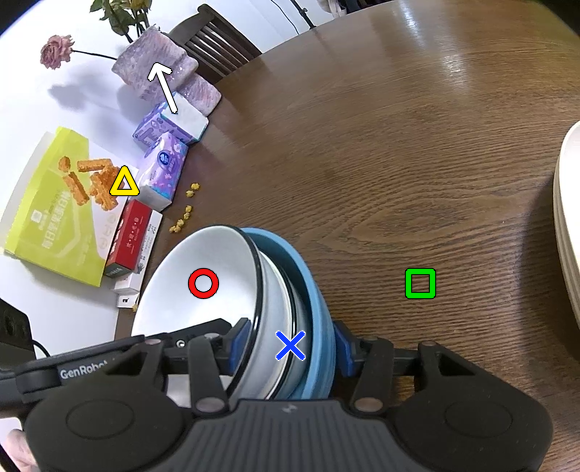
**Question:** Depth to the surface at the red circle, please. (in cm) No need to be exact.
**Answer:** 18

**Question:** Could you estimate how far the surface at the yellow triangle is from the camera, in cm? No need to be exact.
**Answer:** 39

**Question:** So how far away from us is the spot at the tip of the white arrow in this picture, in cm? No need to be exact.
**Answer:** 37

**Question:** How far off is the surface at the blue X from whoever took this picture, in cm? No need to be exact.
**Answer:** 11

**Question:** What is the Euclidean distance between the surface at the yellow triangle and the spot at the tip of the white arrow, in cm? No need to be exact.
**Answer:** 24

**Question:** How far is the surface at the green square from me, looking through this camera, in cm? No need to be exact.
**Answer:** 17

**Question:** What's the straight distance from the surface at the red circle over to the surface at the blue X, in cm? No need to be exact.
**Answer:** 9

